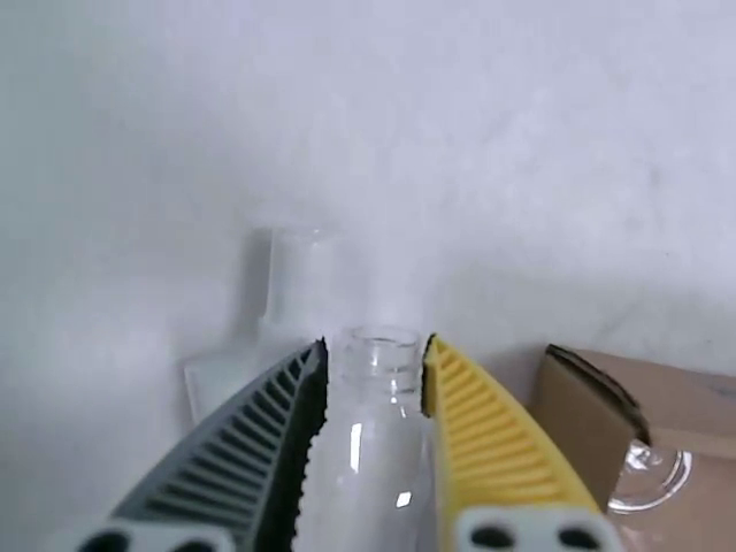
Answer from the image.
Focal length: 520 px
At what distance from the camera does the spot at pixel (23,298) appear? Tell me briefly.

Close to 6 in.

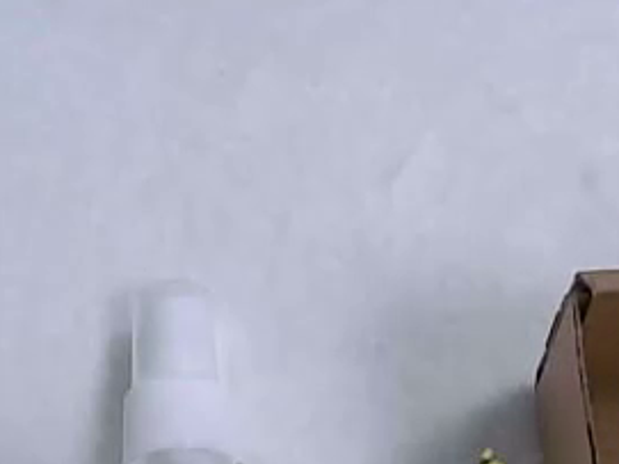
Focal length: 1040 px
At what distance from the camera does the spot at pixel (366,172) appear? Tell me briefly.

Close to 10 in.

